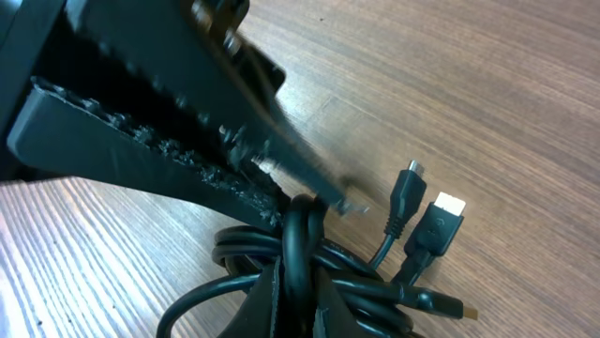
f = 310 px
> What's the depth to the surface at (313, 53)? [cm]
I'd say 31.8 centimetres.
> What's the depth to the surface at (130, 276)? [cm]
I'd say 25.5 centimetres.
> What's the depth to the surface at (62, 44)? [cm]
I'd say 7.0 centimetres.
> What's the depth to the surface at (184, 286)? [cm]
I'd say 24.5 centimetres.
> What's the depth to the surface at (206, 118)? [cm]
I'd say 7.6 centimetres.
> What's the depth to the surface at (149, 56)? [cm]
I'd say 6.9 centimetres.
